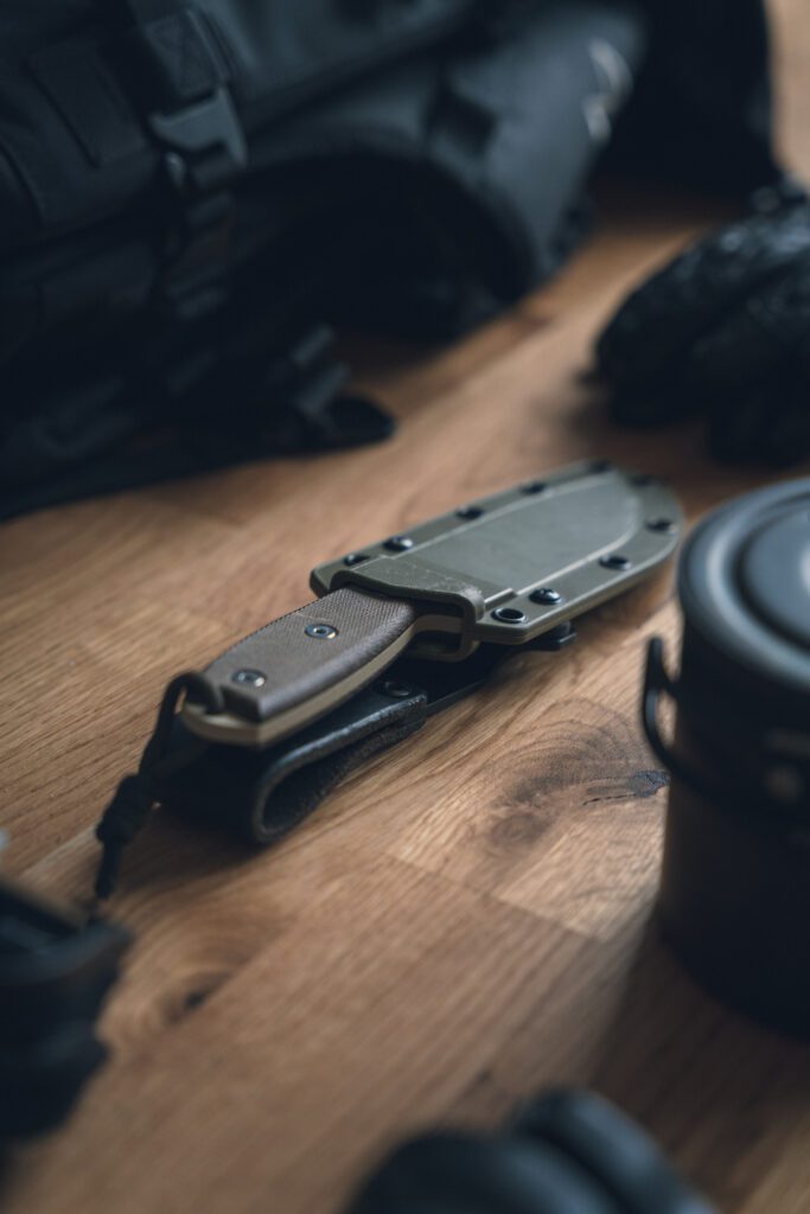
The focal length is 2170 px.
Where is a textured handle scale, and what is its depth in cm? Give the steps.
Position in the image: (311, 658)
Edge pixels: (192, 723), (415, 605)
Span in pixels = √((415 - 192)² + (723 - 605)²) = 252 px
Actual span ≈ 9.5 cm
Distance = focal length · actual span / span in pixels = 2170 · 9.5 / 252 = 81.8 cm
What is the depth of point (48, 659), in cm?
92.1
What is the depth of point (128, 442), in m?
1.096
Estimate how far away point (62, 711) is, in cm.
88.8
